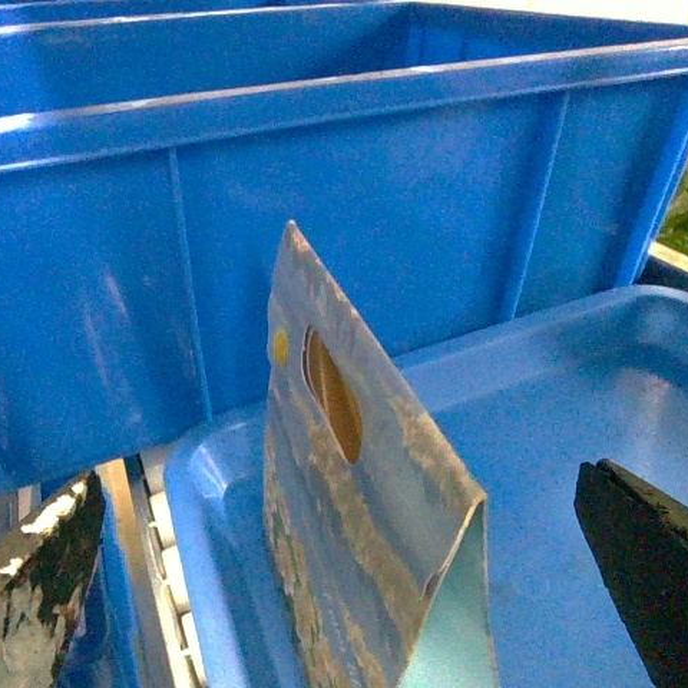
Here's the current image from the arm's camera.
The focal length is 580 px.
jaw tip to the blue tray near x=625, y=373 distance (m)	0.320
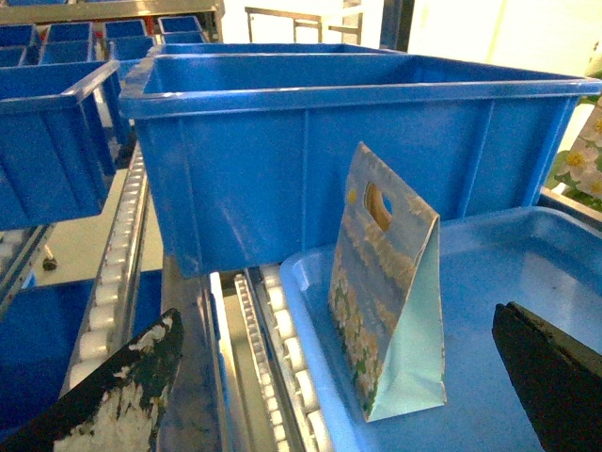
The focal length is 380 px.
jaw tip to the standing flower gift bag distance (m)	0.132
